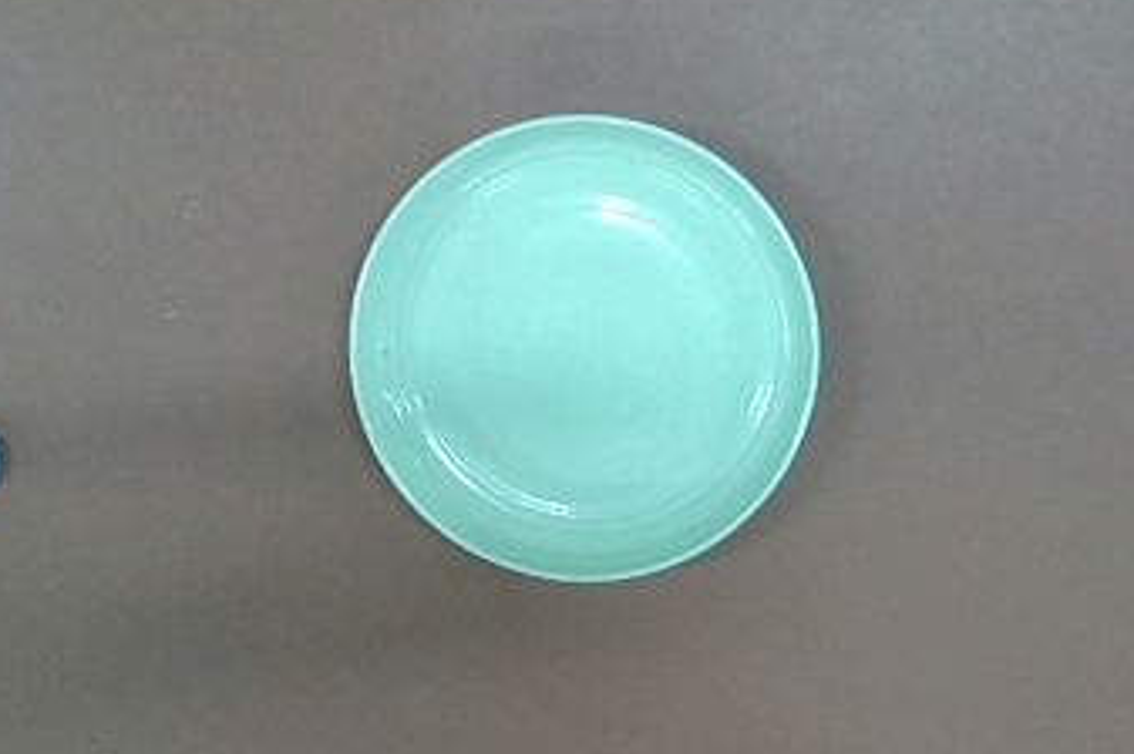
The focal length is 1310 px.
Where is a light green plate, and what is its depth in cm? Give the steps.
Position in the image: (583, 331)
Edges: (351, 348), (816, 348)
Size in the image = 816 − 351 = 465 px
Actual size ≈ 19.7 cm
Depth = focal length × actual size ÷ size in the image = 1310 × 19.7 ÷ 465 = 55.5 cm
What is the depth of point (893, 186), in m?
0.560
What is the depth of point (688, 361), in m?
0.569
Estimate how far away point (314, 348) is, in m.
0.576
